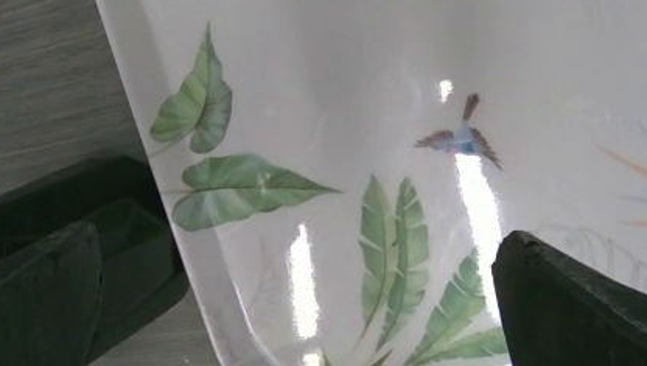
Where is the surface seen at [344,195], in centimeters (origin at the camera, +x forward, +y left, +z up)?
(28.5, -0.9, -0.5)

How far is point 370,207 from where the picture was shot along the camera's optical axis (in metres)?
0.283

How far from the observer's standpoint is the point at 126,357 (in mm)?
349

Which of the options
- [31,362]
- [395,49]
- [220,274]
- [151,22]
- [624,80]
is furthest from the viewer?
[220,274]

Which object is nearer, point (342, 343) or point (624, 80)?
point (624, 80)

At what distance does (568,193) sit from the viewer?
0.845 feet

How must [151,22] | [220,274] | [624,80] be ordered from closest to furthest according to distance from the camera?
[624,80], [151,22], [220,274]

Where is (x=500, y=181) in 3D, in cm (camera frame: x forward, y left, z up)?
(26.4, -6.9, 0.1)

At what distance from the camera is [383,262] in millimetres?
288

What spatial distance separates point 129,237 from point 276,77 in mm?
94

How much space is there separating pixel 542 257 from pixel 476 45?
0.145 m

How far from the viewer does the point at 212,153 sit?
0.299 meters

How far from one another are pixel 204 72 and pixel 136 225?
74 millimetres

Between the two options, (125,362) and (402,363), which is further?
(125,362)

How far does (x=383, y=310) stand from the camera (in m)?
0.294

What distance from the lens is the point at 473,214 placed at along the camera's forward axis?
27.0cm

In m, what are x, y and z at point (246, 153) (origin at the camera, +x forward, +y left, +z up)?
(0.293, 0.034, 0.013)

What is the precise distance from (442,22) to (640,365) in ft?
0.614

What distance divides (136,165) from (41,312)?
204mm

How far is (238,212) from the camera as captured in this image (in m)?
0.303

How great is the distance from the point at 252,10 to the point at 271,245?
0.337 ft

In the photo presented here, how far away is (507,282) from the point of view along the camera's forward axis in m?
0.142

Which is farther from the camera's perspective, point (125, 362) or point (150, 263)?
point (125, 362)
